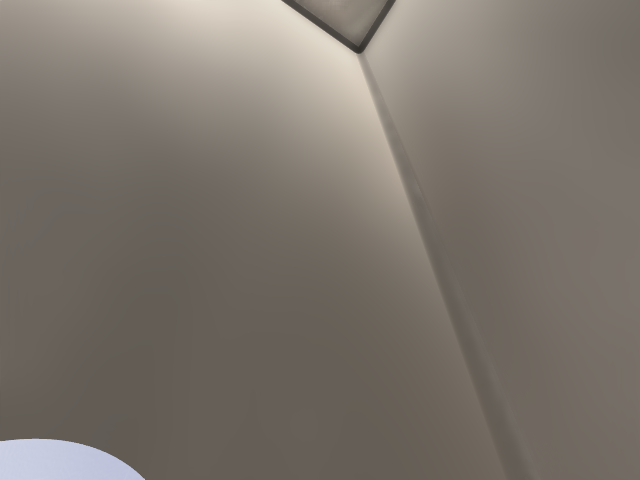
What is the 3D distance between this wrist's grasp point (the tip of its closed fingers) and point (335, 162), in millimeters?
101

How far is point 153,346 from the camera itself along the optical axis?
0.020 m

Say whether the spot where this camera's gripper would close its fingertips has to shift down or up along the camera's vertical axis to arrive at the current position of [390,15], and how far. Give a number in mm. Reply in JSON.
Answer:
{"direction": "up", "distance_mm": 42}

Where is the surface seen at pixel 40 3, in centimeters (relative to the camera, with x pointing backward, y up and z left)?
(-3.7, 2.3, 2.8)

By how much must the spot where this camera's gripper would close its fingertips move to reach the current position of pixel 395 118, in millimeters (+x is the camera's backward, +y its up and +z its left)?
(73, -2, -20)

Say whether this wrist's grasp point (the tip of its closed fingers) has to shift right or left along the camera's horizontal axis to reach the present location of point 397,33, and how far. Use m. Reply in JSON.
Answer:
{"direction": "right", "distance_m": 0.025}

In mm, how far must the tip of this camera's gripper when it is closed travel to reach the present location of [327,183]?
108

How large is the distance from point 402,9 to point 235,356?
11.4cm

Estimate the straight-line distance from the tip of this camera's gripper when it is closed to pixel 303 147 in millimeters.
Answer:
103

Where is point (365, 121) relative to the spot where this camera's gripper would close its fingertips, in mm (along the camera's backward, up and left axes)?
(77, -4, -13)

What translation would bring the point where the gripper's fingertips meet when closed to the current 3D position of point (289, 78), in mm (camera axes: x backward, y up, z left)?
(85, 1, 1)

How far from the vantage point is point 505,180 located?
1.67 inches

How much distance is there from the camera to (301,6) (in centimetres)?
11.7

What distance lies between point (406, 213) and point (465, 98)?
21mm

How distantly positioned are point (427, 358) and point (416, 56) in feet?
0.236

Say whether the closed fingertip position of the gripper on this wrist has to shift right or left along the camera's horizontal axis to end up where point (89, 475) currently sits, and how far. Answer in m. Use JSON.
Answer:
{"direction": "left", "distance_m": 0.026}

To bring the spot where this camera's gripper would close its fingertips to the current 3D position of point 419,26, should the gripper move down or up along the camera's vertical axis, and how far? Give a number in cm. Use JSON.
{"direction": "up", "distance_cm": 2.3}

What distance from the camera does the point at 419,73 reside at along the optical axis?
76 millimetres

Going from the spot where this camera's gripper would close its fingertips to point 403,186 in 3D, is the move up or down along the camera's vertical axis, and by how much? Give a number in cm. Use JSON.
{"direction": "down", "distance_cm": 1.9}

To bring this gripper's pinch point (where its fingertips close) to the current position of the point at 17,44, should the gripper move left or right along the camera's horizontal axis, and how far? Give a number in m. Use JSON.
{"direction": "left", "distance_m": 0.021}
